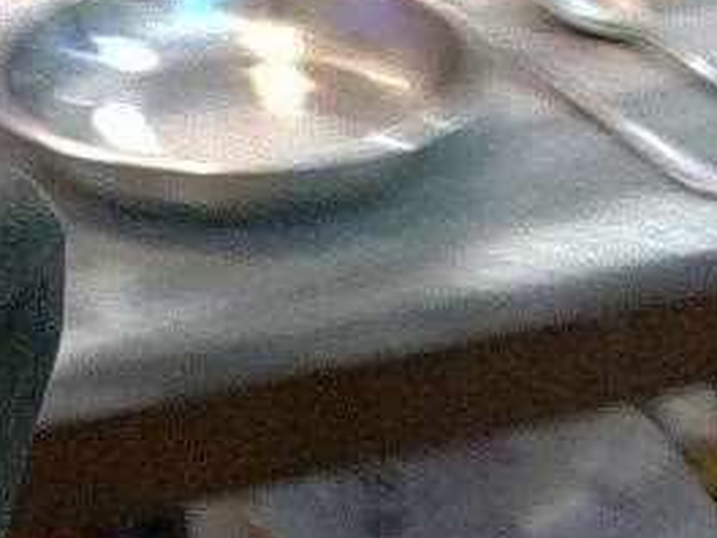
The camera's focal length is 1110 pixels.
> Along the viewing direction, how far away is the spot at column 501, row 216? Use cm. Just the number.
32
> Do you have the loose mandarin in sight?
No.
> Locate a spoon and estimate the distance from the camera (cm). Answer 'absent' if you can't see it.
column 664, row 44, 42 cm
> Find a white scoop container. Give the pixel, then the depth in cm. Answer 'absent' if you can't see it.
absent
